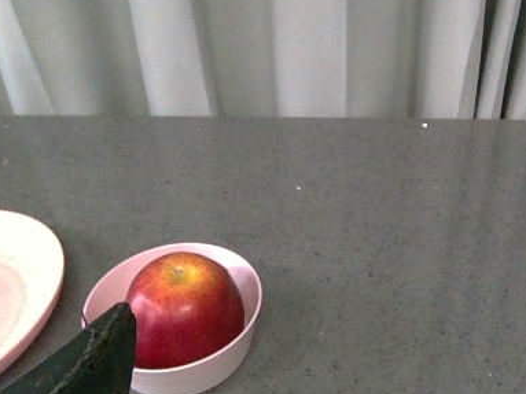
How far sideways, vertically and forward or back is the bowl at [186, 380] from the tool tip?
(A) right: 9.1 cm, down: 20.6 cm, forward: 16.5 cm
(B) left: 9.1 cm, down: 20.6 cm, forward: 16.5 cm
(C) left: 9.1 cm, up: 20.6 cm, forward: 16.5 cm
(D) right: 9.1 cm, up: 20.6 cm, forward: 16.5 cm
B
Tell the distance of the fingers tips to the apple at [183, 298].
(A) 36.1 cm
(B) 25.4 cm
B
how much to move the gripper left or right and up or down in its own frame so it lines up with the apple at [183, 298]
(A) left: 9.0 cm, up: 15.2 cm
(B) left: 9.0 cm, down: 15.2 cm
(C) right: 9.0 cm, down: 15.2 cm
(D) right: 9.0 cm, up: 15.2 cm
B
